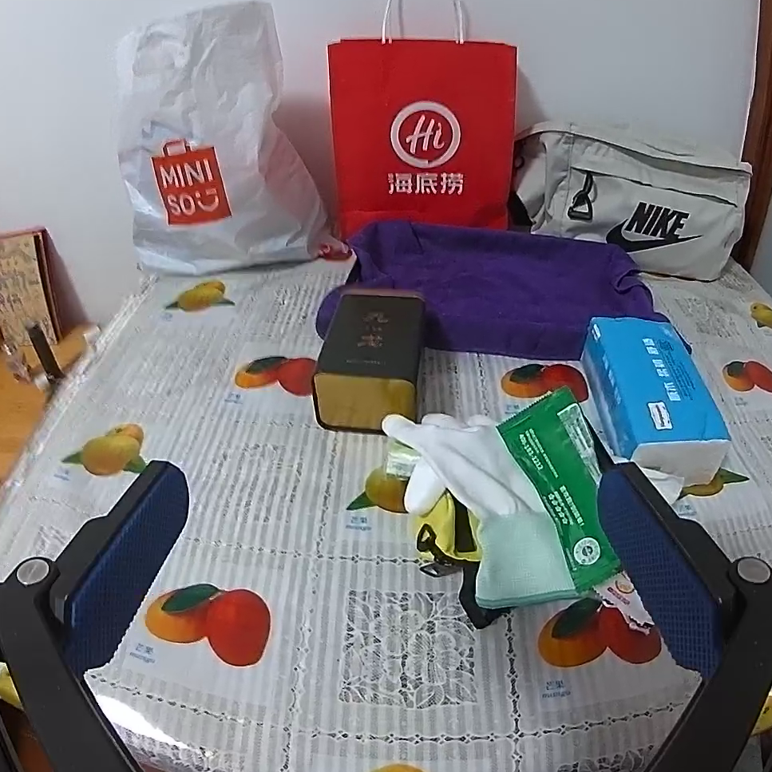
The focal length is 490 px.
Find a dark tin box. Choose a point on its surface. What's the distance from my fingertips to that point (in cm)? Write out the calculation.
Where the fingertips would meet: pixel (394, 453), depth ≈ 13.1 cm
Dark tin box: pixel (371, 358), depth ≈ 37.3 cm
Ahead = object depth - fingertip depth = 37.3 - 13.1 = 24.2 cm
Right of the fingertips ≈ -1.8 cm
Down from the fingertips ≈ -0.9 cm
Total distance = √(ahead² + right² + down²) = √(24.2² + (-1.8)² + (-0.9)²) = 24.3 cm
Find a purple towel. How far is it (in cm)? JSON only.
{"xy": [503, 279], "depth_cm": 58.3}
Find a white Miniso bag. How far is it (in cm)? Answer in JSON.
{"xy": [203, 147], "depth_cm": 47.9}
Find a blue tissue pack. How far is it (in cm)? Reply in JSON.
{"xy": [655, 390], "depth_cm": 34.3}
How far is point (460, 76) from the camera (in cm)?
53.3
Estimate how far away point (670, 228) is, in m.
0.576
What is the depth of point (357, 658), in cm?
23.9
